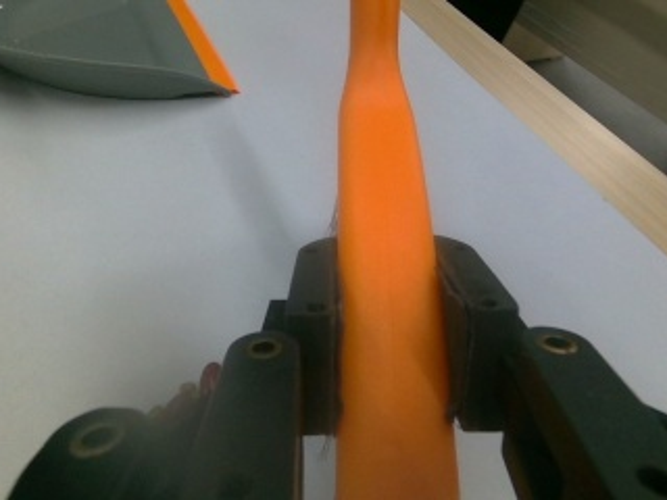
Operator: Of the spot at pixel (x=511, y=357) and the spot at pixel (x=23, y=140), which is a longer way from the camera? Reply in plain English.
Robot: Of the spot at pixel (x=511, y=357) and the spot at pixel (x=23, y=140), the one with the larger depth is the spot at pixel (x=23, y=140).
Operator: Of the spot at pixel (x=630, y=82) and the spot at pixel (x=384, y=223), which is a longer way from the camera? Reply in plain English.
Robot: Of the spot at pixel (x=630, y=82) and the spot at pixel (x=384, y=223), the one with the larger depth is the spot at pixel (x=630, y=82).
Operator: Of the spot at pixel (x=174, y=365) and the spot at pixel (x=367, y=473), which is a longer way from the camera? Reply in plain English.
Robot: Of the spot at pixel (x=174, y=365) and the spot at pixel (x=367, y=473), the one with the larger depth is the spot at pixel (x=174, y=365).
